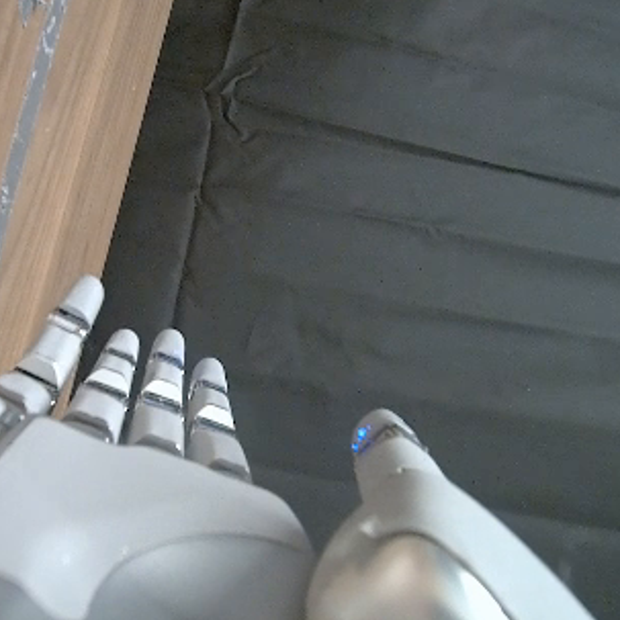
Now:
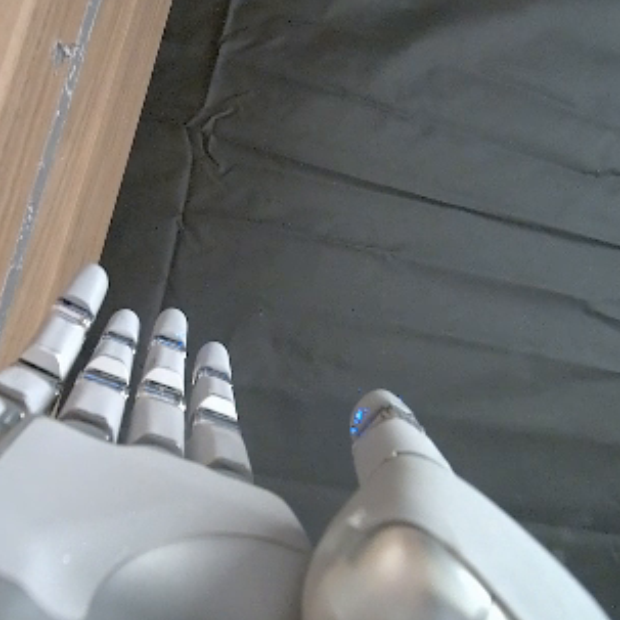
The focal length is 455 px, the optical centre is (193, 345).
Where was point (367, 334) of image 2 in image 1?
[406, 317]
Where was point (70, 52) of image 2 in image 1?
out of view
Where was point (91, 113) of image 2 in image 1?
[83, 75]
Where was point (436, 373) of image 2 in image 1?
[486, 360]
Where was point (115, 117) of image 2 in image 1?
[119, 81]
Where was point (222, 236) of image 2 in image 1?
[244, 211]
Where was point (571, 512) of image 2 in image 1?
out of view
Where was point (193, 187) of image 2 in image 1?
[212, 158]
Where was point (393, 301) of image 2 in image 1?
[437, 280]
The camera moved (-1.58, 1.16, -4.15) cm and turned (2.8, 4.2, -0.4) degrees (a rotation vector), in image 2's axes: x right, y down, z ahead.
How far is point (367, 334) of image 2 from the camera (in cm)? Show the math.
Same point in image 1: (406, 317)
Lens distortion: small
With the camera's turn undone = (406, 317) rotated by (-2.8, -4.2, 0.4) degrees = (366, 341)
Parallax in y = 341 − 334 = 7 px, too small to triangulate
Estimated depth ≈ 59.3 cm
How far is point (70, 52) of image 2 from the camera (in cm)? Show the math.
Same point in image 1: out of view, so can't triangulate
Estimated depth ≈ 26.8 cm
